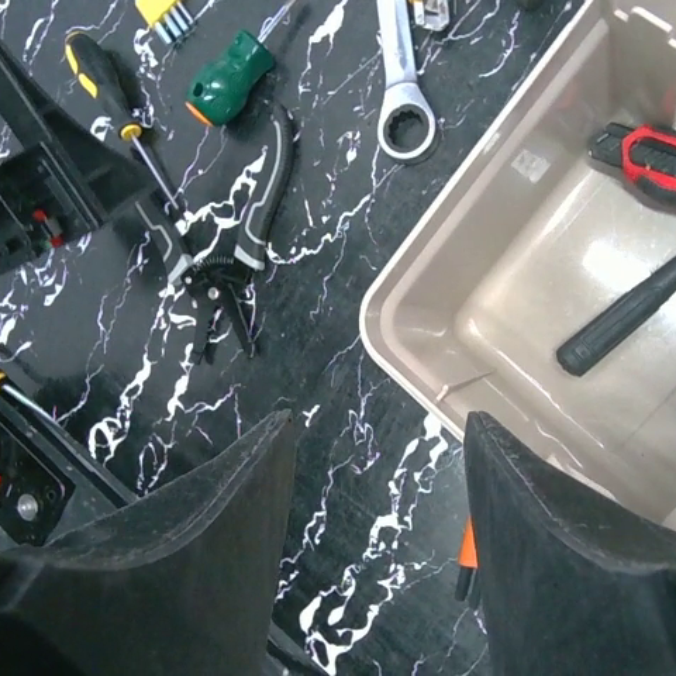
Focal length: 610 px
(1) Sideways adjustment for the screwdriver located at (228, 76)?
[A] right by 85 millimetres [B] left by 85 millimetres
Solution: B
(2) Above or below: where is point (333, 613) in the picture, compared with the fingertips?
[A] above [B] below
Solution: B
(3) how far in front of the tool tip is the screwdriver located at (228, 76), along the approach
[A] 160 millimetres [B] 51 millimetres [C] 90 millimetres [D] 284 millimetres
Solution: D
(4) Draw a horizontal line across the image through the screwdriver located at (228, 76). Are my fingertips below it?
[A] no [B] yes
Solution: B
